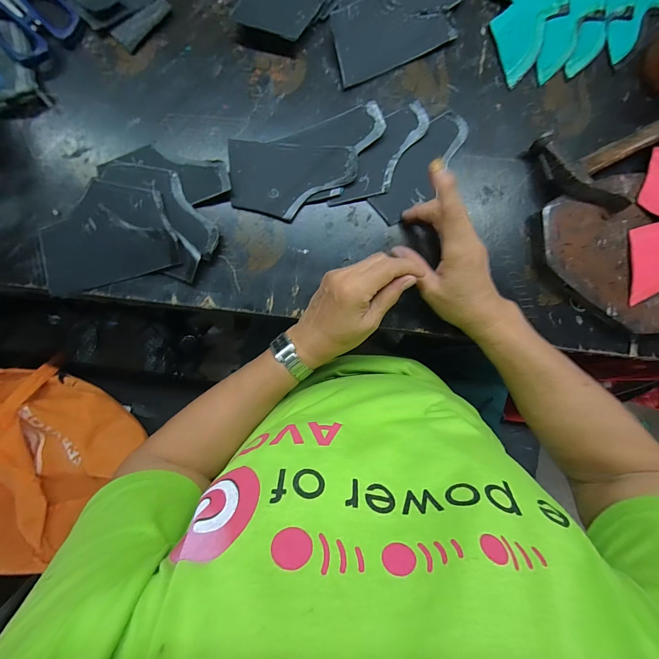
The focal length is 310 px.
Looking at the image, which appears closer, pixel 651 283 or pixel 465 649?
pixel 465 649

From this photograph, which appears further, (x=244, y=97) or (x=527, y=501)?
(x=244, y=97)

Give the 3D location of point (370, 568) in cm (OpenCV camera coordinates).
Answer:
(2.2, 12.8, 16.7)

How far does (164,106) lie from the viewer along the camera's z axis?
0.344 m

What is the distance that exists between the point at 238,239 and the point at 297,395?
0.183m

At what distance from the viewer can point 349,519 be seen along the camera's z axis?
7.41 inches

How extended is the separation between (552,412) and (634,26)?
46.0 centimetres

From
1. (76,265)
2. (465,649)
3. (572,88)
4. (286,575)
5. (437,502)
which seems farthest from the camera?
(572,88)

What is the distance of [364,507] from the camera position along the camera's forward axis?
7.71 inches

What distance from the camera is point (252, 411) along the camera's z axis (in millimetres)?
317

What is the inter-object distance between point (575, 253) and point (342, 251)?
0.257 m

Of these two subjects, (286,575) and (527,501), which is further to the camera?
(527,501)

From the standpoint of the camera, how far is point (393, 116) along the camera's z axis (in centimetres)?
34.6

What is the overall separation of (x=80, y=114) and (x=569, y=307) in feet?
1.930

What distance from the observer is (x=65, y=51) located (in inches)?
13.13

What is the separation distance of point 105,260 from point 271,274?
175 millimetres

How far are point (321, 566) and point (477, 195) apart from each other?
38.4 cm

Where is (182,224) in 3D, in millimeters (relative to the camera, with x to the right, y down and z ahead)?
(-157, -113, 333)

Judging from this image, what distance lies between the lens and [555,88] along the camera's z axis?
0.361 metres

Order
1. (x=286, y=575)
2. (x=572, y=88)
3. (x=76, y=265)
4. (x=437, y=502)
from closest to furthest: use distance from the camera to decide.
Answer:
(x=286, y=575) → (x=437, y=502) → (x=76, y=265) → (x=572, y=88)

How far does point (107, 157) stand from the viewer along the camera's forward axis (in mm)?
341

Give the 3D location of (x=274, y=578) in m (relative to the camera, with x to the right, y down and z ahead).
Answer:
(-0.027, 0.124, 0.154)

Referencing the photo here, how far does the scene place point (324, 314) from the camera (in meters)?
0.302
